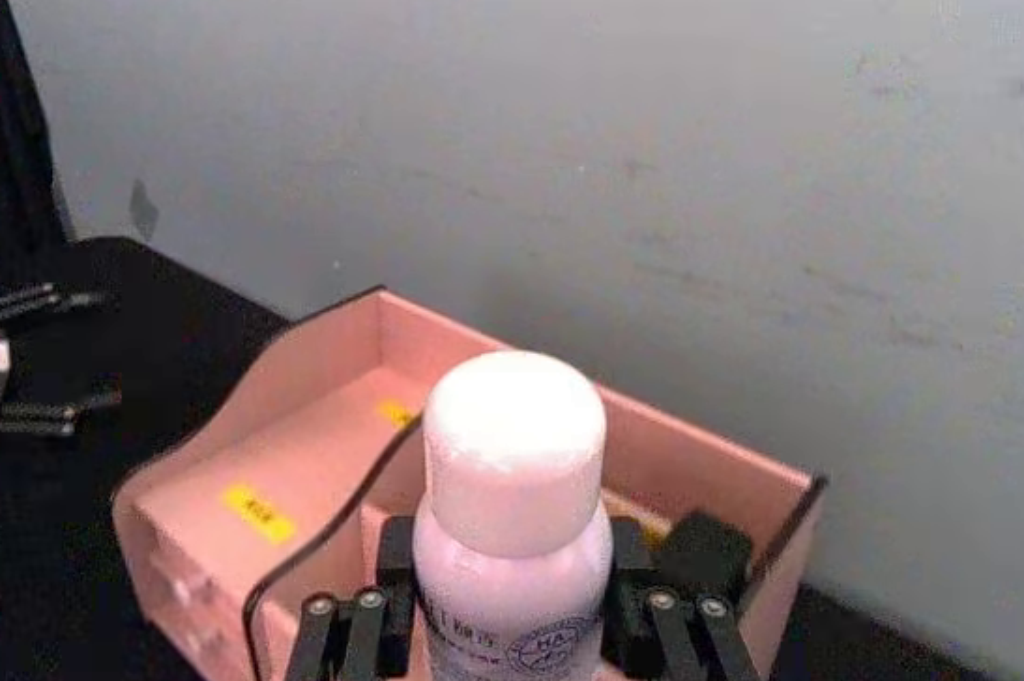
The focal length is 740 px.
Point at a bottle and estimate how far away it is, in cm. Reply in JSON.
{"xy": [512, 526], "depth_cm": 12.5}
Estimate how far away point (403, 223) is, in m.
0.563
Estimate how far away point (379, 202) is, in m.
0.572
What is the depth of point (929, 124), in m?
0.318
